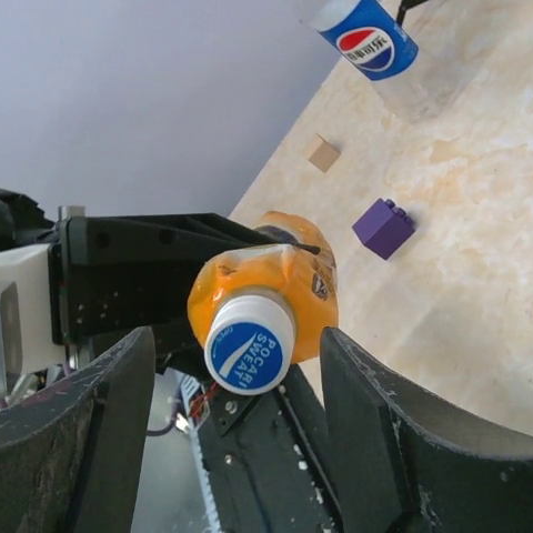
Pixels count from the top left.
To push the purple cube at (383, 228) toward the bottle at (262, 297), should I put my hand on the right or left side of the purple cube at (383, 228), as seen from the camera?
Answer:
Right
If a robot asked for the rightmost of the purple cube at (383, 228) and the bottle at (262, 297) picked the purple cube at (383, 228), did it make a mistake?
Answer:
No
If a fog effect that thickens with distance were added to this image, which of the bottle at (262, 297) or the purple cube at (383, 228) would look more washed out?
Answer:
The purple cube
